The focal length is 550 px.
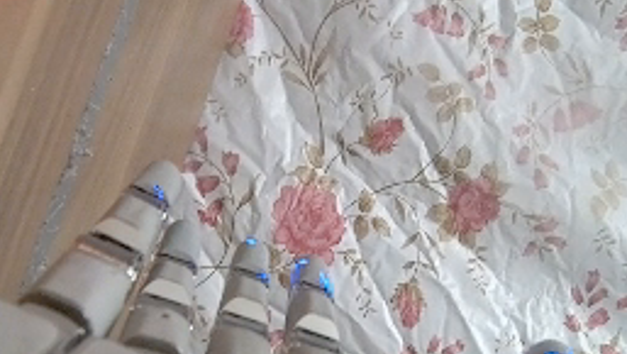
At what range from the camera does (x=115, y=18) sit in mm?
299

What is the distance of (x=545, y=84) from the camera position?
0.600 meters

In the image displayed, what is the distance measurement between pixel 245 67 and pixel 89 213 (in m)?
0.281

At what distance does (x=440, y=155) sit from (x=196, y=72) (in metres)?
0.260

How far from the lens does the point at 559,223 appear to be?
0.578 m

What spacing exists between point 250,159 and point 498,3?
304 millimetres

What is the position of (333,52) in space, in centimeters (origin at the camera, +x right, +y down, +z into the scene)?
(2.0, -11.7, 59.1)

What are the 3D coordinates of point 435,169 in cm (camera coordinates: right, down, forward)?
(12.9, -0.4, 58.3)

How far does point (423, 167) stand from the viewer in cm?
58.3

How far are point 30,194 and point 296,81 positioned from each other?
36.4cm

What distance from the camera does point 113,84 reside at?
321 millimetres

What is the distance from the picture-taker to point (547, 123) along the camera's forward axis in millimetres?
594

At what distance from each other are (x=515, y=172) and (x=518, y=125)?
0.046 m

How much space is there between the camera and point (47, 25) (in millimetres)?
235

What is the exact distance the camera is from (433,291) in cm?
56.5

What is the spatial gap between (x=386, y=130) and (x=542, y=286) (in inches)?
8.99

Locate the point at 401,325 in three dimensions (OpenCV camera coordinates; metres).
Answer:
(0.091, 0.144, 0.553)

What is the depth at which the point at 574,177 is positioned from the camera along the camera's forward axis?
586 mm
